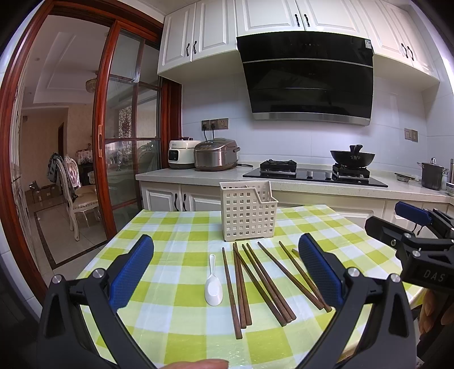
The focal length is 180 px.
The white basket less wide than 9 cm?
a. Yes
b. No

b.

Is the black wok or the white basket the nearer one?
a. the black wok
b. the white basket

b.

